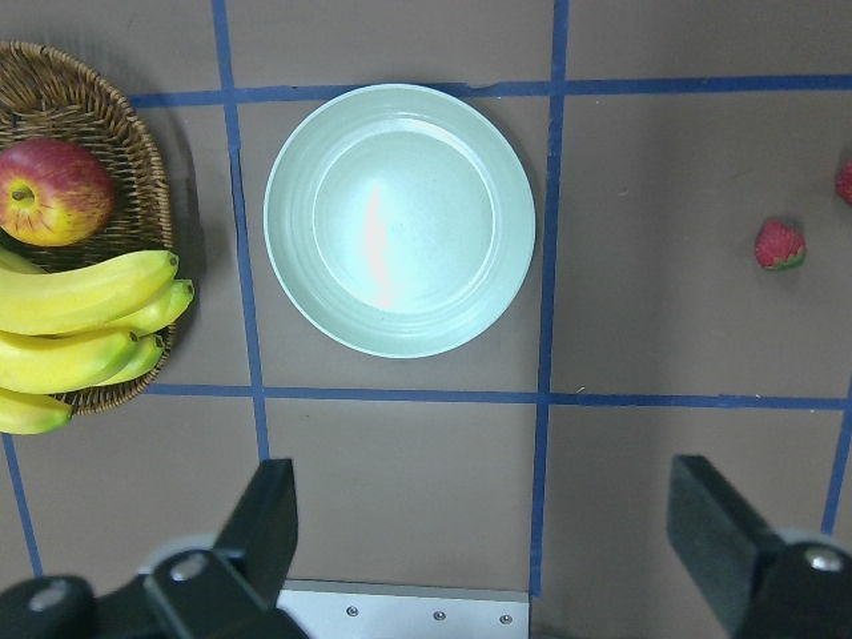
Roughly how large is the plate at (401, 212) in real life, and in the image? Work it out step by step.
Physical size ≈ 19.9 cm
Opposite edges: (399, 84), (399, 357)
Size in pixels = 357 − 84 = 273 px
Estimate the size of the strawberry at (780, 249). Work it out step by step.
Physical size ≈ 3.5 cm
Opposite edges: (780, 221), (780, 269)
Size in pixels = 269 − 221 = 48 px
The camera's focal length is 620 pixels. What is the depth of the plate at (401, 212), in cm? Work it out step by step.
Distance = focal length × physical size / size in pixels = 620 × 19.9 / 273 = 45.2 cm
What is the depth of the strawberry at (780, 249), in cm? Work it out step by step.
Distance = focal length × physical size / size in pixels = 620 × 3.5 / 48 = 45.2 cm
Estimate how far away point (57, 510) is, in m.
0.584
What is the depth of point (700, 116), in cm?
43.4
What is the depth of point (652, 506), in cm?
52.6
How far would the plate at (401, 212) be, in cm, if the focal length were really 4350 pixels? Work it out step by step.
Distance = focal length × physical size / size in pixels = 4350 × 19.9 / 273 = 317.1 cm
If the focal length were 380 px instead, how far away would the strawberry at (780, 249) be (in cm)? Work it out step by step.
Distance = focal length × physical size / size in pixels = 380 × 3.5 / 48 = 27.7 cm
